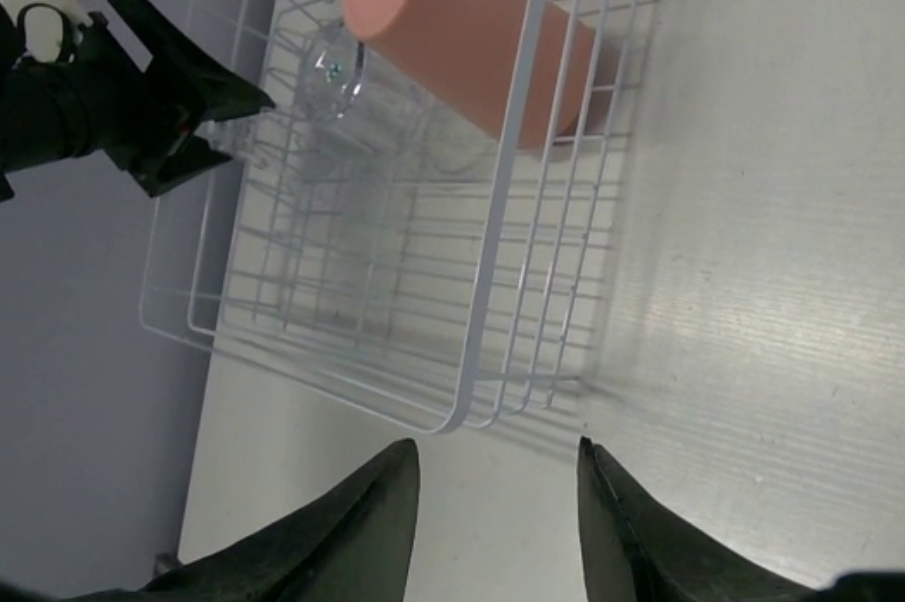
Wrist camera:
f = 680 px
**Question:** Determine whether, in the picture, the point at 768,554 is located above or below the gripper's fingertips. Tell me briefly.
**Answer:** The point at 768,554 appears below the gripper's fingertips in the picture.

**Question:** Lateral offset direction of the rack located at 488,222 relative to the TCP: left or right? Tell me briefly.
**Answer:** left

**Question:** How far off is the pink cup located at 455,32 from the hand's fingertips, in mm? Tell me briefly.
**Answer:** About 265 mm from the pink cup located at 455,32.

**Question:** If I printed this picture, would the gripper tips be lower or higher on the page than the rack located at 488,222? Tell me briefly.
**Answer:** The gripper tips are lower in the picture.

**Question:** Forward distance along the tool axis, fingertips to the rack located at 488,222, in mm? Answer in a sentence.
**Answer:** It's 176 mm.

